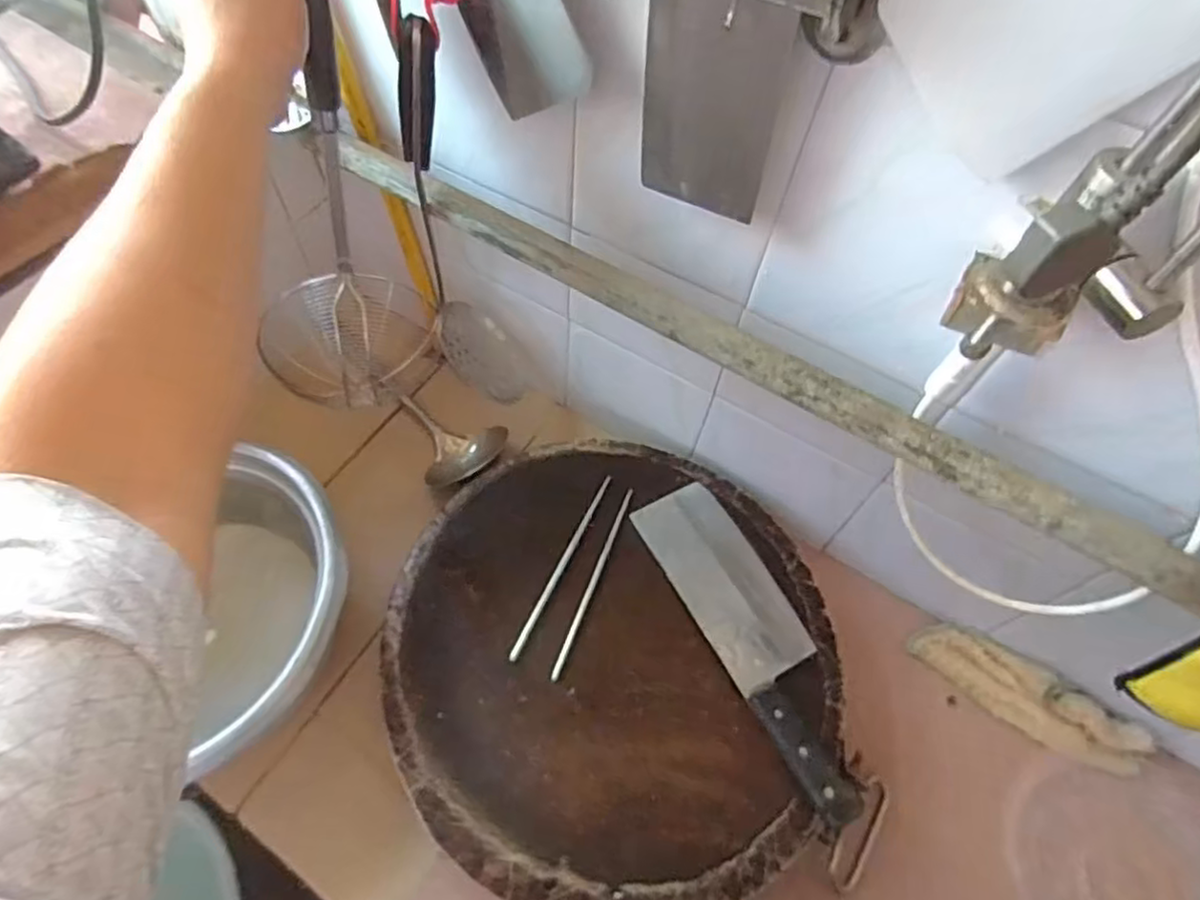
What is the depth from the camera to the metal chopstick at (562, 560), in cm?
58.9
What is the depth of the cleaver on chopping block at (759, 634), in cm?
54.9
